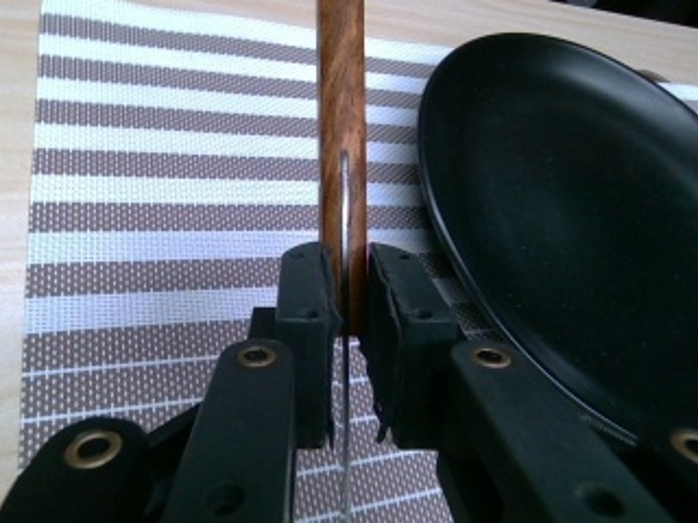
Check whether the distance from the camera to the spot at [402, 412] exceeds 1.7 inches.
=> Yes.
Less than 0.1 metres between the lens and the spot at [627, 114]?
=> No.
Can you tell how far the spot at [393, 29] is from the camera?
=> 262 millimetres.
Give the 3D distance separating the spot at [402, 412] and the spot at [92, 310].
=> 105 millimetres.
